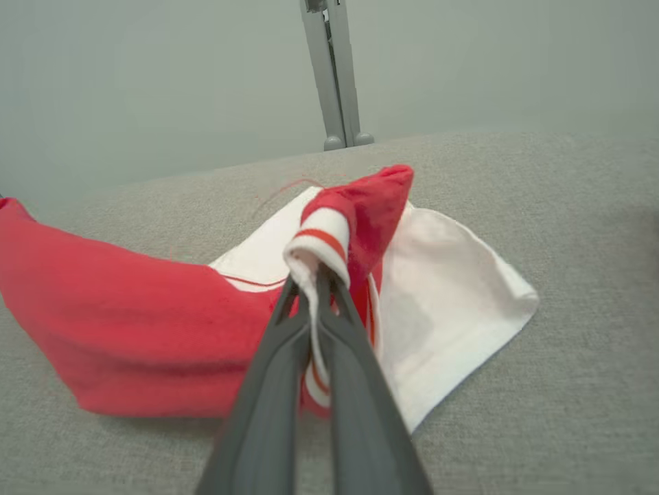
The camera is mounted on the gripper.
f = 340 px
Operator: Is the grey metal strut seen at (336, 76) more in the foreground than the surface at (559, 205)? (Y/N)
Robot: N.
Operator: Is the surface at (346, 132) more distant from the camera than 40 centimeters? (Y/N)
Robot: Y.
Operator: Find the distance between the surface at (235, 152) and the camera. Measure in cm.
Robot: The depth is 76.9 centimeters.
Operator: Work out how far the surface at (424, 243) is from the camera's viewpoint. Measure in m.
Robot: The depth is 0.217 meters.
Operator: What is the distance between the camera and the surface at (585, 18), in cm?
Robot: I'd say 56.2 centimeters.
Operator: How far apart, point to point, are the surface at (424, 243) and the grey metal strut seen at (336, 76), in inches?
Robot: Roughly 21.8 inches.
